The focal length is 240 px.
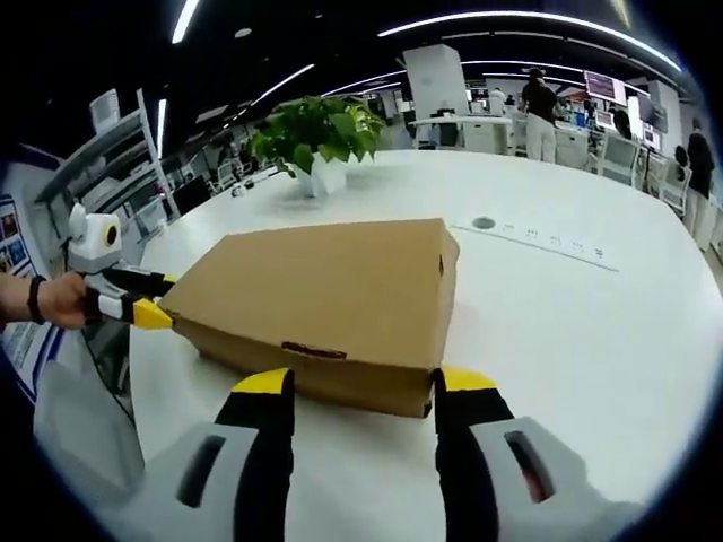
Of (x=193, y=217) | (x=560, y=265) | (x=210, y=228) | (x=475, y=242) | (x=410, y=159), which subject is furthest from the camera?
(x=193, y=217)

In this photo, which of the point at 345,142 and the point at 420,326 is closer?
the point at 420,326

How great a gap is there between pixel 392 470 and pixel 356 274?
0.15 meters

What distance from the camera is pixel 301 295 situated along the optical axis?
159 mm

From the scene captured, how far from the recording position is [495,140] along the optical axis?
89.22 inches

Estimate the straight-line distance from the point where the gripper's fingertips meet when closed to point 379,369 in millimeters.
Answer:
20

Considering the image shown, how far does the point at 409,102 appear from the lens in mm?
4685

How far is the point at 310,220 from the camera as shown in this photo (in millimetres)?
516

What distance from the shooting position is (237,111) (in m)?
4.72

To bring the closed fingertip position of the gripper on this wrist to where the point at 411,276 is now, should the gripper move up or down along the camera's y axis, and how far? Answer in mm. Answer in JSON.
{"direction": "up", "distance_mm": 49}

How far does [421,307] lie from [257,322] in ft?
0.35

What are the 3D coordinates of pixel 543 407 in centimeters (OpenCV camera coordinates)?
(14.8, 11.5, 12.6)

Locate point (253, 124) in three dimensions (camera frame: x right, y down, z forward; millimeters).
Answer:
(-2956, -3851, 5121)

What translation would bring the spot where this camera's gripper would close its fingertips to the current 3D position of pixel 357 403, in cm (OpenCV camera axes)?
(-1.5, 5.0, 3.4)

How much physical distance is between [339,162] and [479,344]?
59.2 centimetres

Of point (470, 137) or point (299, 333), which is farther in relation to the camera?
point (470, 137)

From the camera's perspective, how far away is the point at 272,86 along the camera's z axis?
440.2cm

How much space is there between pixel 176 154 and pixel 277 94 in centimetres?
311.5

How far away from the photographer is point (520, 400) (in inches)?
5.53

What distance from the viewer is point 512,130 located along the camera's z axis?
2.07 meters

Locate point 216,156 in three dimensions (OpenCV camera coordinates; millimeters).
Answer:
(-3857, -2912, 4915)

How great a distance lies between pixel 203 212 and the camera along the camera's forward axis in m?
1.00

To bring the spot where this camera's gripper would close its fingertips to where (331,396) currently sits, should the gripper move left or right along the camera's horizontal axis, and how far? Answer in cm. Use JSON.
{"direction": "left", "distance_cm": 3.6}

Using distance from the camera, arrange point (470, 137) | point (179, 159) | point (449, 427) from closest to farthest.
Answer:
point (449, 427) < point (470, 137) < point (179, 159)

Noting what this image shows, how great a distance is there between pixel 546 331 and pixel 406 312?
173mm

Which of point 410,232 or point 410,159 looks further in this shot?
point 410,159

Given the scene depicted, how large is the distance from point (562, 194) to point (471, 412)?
581 mm
